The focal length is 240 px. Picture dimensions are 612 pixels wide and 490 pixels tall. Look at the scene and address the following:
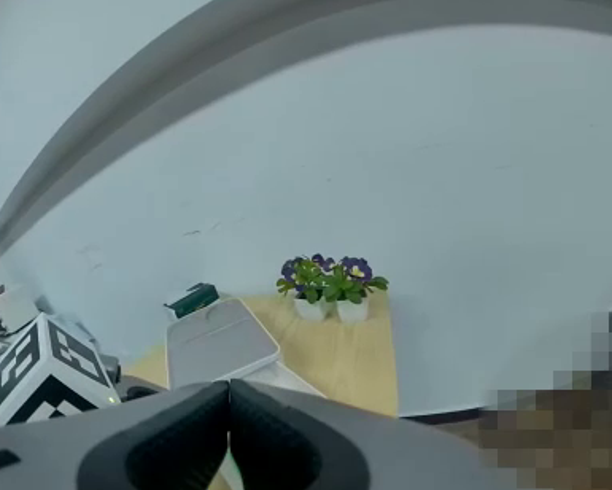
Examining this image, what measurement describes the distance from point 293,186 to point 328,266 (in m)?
0.236

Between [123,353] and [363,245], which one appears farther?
[123,353]

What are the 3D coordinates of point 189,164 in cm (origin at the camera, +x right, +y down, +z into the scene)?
(-32.4, -24.3, 62.6)

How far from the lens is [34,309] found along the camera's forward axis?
2.869 feet

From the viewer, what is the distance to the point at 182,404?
0.069 metres

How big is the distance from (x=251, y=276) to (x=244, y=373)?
0.417m

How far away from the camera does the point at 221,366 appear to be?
34.3cm

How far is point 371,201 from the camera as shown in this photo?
0.621 metres

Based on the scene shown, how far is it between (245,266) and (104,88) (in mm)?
662

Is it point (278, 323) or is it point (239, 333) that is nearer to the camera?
point (239, 333)

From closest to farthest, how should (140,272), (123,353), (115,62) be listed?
(115,62) < (140,272) < (123,353)

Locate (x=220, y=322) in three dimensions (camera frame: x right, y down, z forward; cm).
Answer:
(-17.7, 16.5, 46.9)

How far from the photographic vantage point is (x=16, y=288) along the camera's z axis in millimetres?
804

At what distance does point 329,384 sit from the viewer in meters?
0.383

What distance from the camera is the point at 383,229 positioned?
0.641 meters

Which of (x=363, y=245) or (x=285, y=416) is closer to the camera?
(x=285, y=416)

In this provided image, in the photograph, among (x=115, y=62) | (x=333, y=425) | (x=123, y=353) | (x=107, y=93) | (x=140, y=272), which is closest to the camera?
(x=333, y=425)

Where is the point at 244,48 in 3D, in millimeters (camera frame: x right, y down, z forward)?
(-122, -500, 509)

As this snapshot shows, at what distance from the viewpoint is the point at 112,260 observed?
78.6cm

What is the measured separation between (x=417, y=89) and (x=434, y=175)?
0.202 m

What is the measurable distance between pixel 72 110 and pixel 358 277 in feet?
2.873

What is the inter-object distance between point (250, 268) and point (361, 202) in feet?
1.210

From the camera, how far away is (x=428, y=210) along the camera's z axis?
24.10 inches
